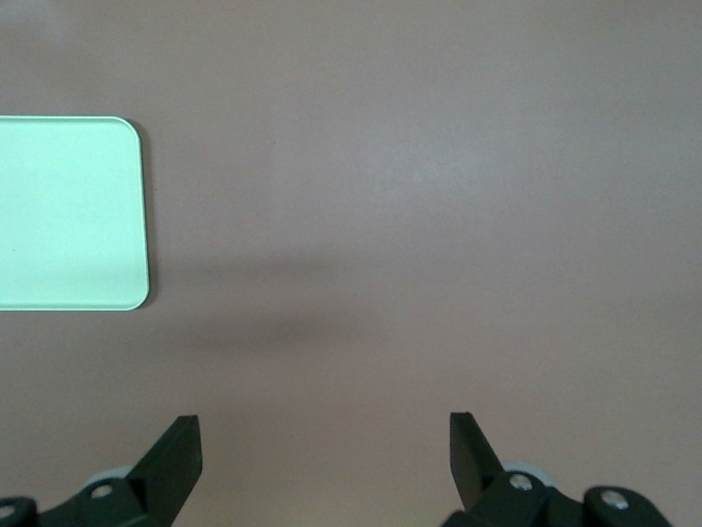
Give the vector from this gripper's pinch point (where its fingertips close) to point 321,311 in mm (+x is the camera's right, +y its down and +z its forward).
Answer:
(-35, 6, 444)

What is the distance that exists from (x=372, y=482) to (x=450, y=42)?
639mm

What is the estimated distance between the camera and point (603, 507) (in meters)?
0.092

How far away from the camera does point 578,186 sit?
1.907 feet

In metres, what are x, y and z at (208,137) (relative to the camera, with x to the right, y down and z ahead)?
(-0.197, -0.173, 0.575)

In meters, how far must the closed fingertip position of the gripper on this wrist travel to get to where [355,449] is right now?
0.521

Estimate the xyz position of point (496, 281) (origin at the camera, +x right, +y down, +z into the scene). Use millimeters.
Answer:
(202, 23, 601)

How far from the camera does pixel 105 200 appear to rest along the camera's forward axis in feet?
1.912

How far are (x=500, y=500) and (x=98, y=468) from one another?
0.737 m

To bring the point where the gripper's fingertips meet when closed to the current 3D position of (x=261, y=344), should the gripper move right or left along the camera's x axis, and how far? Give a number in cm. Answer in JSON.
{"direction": "left", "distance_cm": 12.3}

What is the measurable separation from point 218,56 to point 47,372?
51.9 cm

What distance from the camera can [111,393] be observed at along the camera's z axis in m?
0.626

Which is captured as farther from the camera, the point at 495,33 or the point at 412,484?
the point at 412,484

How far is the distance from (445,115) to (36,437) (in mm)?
762

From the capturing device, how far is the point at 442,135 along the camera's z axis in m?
0.573

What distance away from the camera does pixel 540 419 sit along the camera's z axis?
2.066 feet

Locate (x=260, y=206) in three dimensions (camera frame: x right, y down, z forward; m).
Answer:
(-0.129, -0.081, 0.588)

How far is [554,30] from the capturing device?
0.553 meters

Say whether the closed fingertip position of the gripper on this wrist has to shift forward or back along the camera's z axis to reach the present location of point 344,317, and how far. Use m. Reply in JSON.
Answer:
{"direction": "forward", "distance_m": 0.445}

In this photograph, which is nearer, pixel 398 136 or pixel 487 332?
pixel 398 136

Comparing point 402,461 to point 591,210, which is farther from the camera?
point 402,461

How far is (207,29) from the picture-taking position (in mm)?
555

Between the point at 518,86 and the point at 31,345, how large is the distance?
2.561ft

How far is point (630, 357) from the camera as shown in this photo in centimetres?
61.6

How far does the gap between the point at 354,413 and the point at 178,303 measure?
30.3 centimetres
